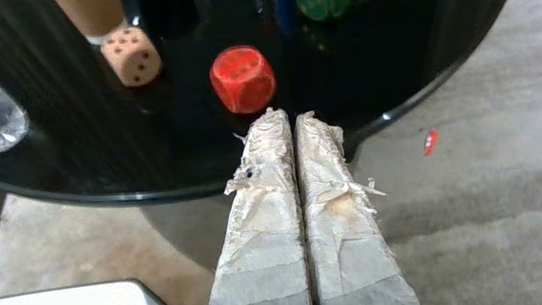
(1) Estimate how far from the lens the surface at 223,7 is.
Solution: 521 mm
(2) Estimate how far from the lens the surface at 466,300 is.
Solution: 682 mm
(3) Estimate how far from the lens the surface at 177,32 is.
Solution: 505 mm
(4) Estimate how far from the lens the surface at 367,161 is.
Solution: 862 mm
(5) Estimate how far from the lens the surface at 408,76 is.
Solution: 412 mm
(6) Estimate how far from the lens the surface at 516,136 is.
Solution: 847 mm
